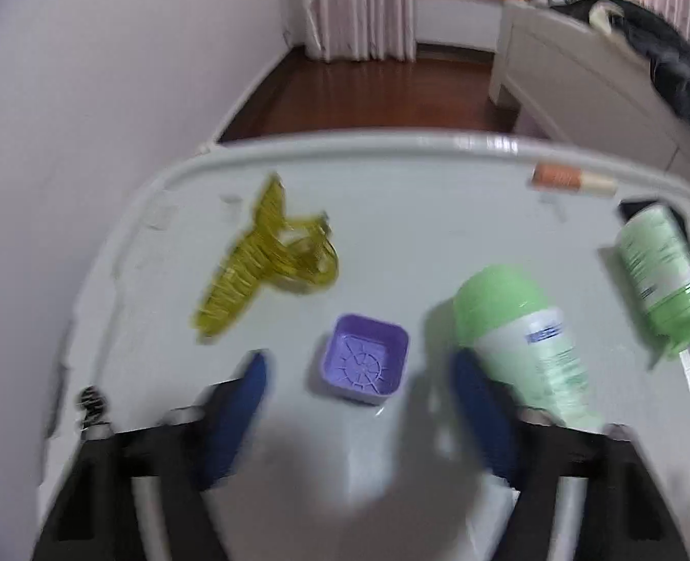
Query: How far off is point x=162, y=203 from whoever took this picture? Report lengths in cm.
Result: 21.9 centimeters.
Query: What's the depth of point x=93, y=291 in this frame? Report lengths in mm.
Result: 171 millimeters.
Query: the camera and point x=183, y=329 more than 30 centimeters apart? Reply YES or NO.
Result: NO.
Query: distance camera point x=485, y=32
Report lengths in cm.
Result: 125.2 centimeters.
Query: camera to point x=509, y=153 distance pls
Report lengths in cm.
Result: 21.6 centimeters.
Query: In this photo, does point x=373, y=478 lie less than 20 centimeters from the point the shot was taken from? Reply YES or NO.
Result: YES.
